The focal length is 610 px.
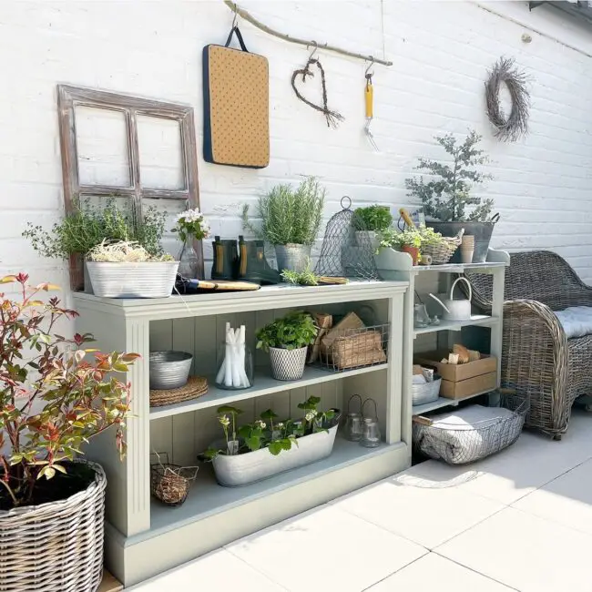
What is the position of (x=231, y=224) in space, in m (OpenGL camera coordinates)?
(-0.27, 0.30, -2.60)

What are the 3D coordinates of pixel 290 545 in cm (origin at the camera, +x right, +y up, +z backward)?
(-2, -84, -208)

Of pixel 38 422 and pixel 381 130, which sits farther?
pixel 381 130

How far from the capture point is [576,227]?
457 centimetres

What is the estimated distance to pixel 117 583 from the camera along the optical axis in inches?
73.4

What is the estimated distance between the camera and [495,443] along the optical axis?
2.79 metres

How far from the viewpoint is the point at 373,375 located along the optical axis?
278cm

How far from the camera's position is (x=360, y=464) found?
2.54 meters

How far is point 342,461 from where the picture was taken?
252cm

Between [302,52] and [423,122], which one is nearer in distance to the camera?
[302,52]

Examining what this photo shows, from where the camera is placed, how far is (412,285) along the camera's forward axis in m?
2.73

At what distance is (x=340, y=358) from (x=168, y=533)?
97 centimetres

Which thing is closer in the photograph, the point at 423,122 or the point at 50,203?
the point at 50,203

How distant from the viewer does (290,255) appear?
99.3 inches

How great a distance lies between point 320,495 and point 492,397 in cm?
131

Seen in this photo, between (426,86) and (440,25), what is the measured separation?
0.37m

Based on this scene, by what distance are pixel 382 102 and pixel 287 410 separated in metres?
1.64

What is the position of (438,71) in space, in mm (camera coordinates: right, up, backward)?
(801, 1262, -3449)

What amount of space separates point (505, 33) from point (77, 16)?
2770mm

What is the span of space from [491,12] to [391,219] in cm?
183

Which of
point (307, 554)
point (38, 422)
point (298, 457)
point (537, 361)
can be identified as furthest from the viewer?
point (537, 361)

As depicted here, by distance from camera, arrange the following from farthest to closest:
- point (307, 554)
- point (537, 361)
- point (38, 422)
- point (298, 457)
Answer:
point (537, 361), point (298, 457), point (307, 554), point (38, 422)

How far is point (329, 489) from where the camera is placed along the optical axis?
243 cm
